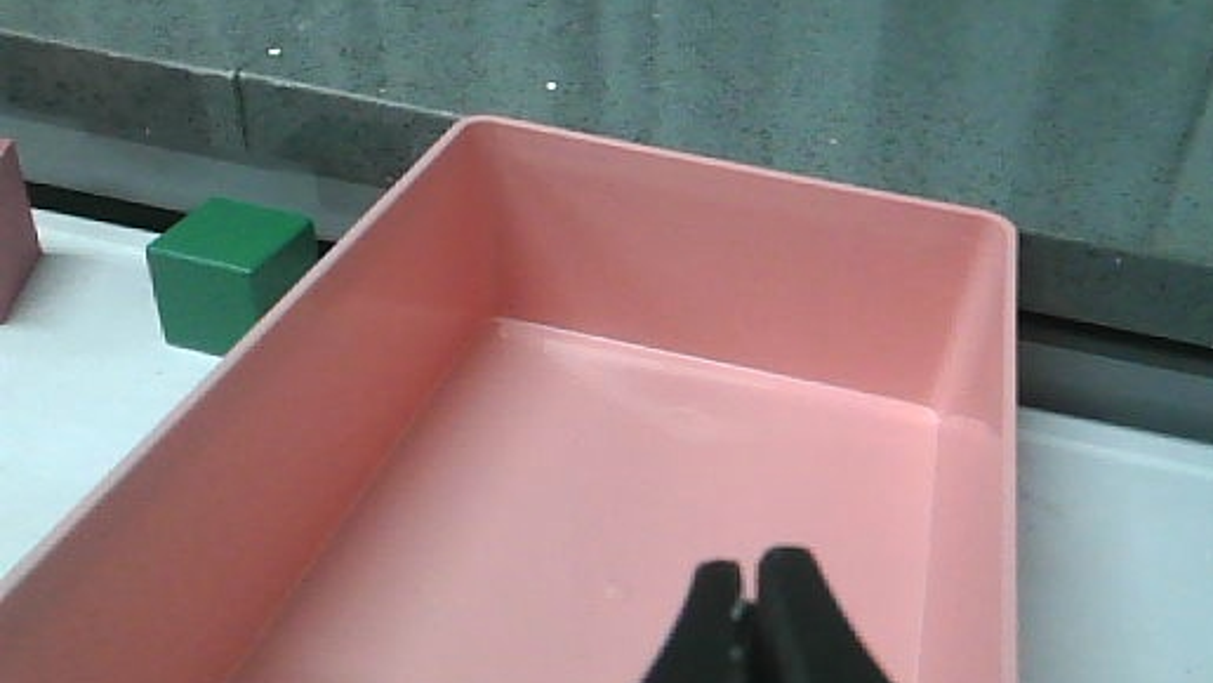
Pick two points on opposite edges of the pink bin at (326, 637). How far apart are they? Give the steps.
True size ~ 25.3 cm
Opposite edges: (71, 518), (1011, 518)
Apparent size = 1011 - 71 = 940 px
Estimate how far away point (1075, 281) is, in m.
0.50
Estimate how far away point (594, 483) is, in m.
0.47
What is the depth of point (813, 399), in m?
0.53
